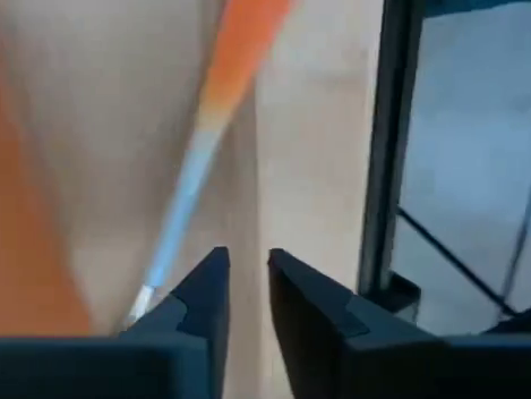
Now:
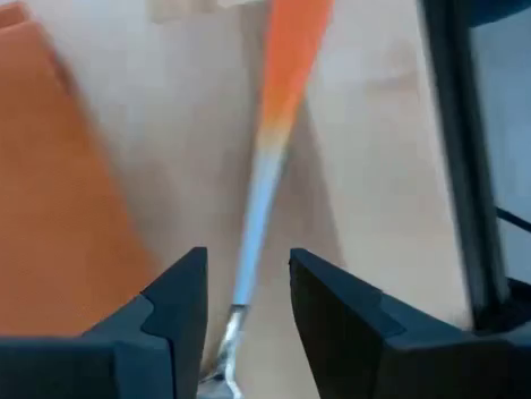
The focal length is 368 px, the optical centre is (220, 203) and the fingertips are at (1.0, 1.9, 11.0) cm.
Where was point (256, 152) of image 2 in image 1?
[194, 130]
